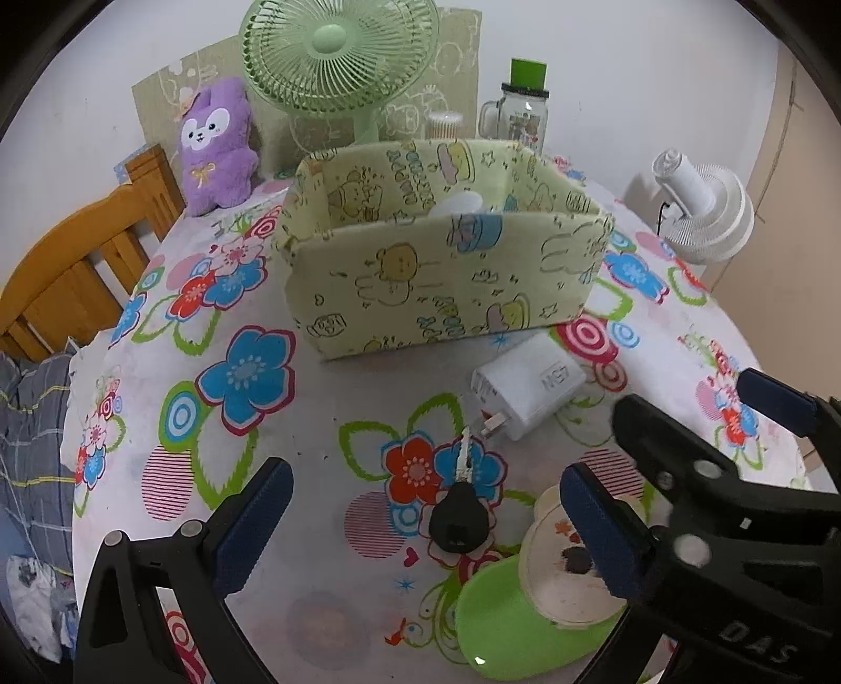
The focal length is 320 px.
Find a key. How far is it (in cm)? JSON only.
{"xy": [460, 528], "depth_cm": 15.2}
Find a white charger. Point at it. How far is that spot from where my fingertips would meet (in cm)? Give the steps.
Where the fingertips would meet: at (424, 452), depth ≈ 13.1 cm
White charger: at (526, 383), depth ≈ 17.5 cm
Ahead = object depth - fingertip depth = 17.5 - 13.1 = 4.4 cm
Right of the fingertips ≈ 5.8 cm
Down from the fingertips ≈ -2.6 cm
Distance = sqrt(ahead^2 + right^2 + down^2) = sqrt(4.4^2 + 5.8^2 + (-2.6)^2) = 7.7 cm
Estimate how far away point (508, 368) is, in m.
0.181
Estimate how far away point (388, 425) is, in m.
0.190
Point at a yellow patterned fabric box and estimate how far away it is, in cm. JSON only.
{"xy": [383, 274], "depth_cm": 15.6}
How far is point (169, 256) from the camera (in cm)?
31.8
